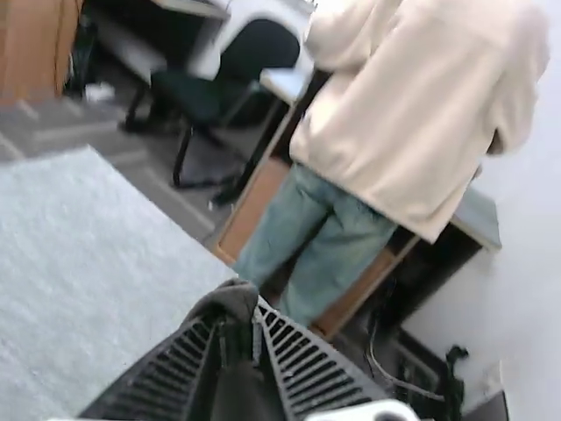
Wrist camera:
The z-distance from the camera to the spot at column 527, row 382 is 129 cm.
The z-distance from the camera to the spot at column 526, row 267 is 139 cm.
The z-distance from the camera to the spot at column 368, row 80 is 76 cm.
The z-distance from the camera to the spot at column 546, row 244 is 135 cm.
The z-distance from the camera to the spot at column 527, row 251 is 139 cm.
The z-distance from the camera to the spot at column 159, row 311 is 48 cm.
